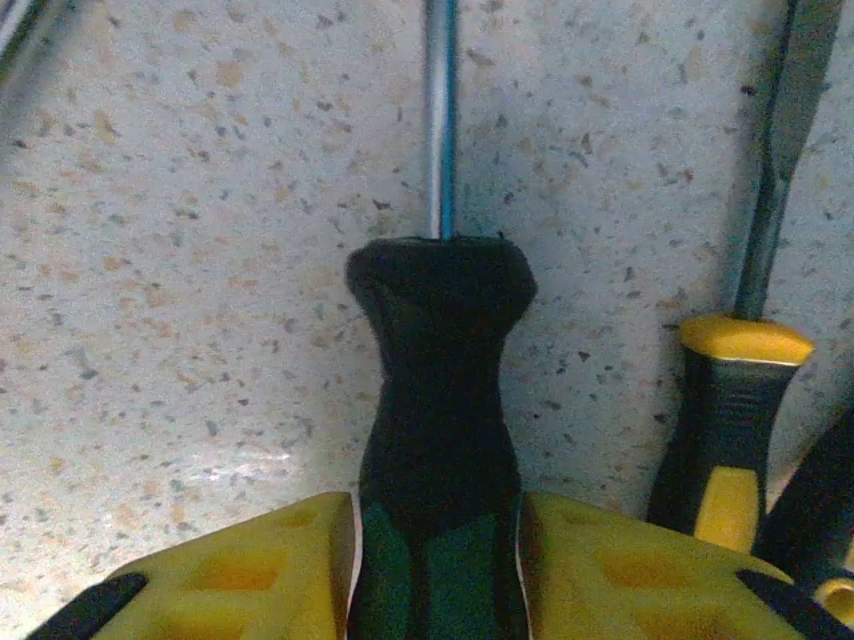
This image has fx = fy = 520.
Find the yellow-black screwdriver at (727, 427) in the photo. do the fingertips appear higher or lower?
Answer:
lower
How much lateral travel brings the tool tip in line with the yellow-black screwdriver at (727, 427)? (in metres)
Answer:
0.044 metres to the right
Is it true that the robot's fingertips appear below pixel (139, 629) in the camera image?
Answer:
no
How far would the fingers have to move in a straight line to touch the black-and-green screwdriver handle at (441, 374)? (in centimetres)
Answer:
3.8 centimetres
